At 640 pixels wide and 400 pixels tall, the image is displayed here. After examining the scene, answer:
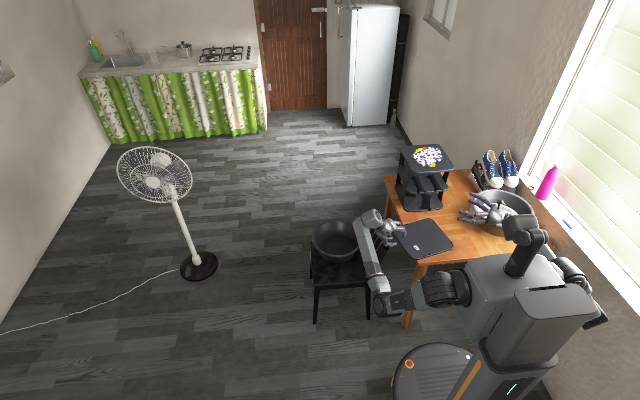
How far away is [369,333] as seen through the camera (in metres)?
2.333

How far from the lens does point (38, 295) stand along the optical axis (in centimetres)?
259.5

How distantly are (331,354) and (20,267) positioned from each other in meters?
2.404

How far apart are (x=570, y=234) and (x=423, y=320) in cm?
105.2

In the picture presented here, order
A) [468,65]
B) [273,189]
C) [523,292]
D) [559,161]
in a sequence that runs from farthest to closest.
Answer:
1. [273,189]
2. [468,65]
3. [559,161]
4. [523,292]

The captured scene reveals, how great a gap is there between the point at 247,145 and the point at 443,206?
258.0 cm

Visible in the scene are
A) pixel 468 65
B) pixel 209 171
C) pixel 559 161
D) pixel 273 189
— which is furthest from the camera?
pixel 209 171

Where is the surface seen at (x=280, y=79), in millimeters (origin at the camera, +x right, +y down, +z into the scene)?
(-491, -1498, 4380)

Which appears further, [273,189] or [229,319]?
[273,189]

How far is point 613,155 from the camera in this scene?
5.359 ft

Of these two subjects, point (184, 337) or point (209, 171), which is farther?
point (209, 171)

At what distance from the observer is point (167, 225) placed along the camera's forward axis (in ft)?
10.220

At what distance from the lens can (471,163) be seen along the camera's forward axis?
270.2 centimetres

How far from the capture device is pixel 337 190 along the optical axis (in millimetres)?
3437

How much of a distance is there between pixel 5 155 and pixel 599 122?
376.1 cm

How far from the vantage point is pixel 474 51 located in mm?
2526

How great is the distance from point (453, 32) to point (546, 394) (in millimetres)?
2591

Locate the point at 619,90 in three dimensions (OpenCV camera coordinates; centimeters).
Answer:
(133.9, -49.0, 157.5)

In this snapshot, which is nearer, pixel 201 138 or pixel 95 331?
pixel 95 331

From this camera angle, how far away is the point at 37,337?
2349mm

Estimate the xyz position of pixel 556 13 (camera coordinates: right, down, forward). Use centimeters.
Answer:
(117.5, -92.7, 175.1)

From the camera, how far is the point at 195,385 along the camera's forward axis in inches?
82.91

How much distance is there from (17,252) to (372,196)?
113.59 inches
